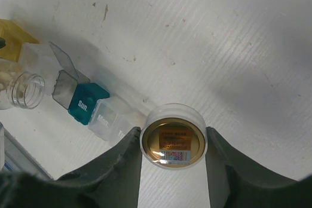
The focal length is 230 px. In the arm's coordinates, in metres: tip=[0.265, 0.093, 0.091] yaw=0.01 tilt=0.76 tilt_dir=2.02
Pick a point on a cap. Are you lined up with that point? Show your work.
Cap: pixel (173, 137)
Spot straight below the gripper: (174, 132)
Gap right in the picture ≈ 0.005 m
Gap up in the picture ≈ 0.003 m
Picture right, in the arm's axes = (cos(yaw), sin(yaw)) = (cos(0.01), sin(0.01)) = (1.000, 0.010)
Picture up, in the arm's axes = (-sin(yaw), cos(yaw)) = (-0.010, 1.000)
Move = gap right × picture right + gap up × picture up = 0.005 × (1.000, 0.010) + 0.003 × (-0.010, 1.000) = (0.005, 0.003) m
Goal = tip + move = (0.265, 0.093) + (0.005, 0.003) = (0.270, 0.096) m
Distance to move = √(0.005² + 0.003²) = 0.006 m
Lined up (within 0.02 m)? 0.006 < 0.02, so yes
